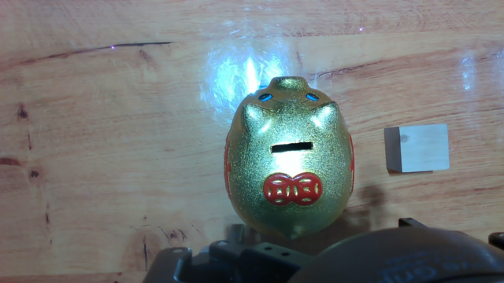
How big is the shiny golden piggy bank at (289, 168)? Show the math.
Actual span ≈ 15.4 cm
Edge pixels: (289, 77), (289, 237)
Span in the image = 237 - 77 = 160 px
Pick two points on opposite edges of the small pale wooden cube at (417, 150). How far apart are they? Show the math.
Actual span ≈ 4.8 cm
Edge pixels: (415, 126), (419, 171)
Span in the image = √((419 - 415)² + (171 - 126)²) = 45 px
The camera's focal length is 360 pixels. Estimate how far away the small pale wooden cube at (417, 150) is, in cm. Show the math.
Depth = focal length · actual span / span in the image = 360 · 4.8 / 45 = 38.4 cm
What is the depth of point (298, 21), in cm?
42.2
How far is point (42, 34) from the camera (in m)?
0.424
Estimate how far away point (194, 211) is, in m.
0.428
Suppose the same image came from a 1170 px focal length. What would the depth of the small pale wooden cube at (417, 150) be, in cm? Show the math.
Depth = focal length · actual span / span in the image = 1170 · 4.8 / 45 = 124.8 cm
